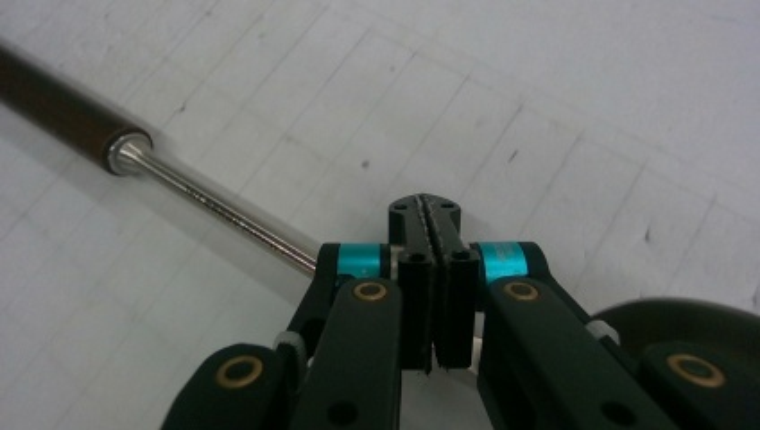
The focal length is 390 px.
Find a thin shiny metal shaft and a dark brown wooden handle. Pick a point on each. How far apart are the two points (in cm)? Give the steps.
Thin shiny metal shaft: pixel (133, 160), depth ≈ 12.6 cm
Dark brown wooden handle: pixel (74, 119), depth ≈ 12.6 cm
Gap across the image ≈ 2.4 cm
Depth gap = 12.6 − 12.6 = 0.0 cm
Total distance = √(gap across the image² + depth gap²) = √(2.4² + 0.0²) = 2.4 cm
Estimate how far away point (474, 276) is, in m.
0.076
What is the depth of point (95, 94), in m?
0.140
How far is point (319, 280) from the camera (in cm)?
8.0
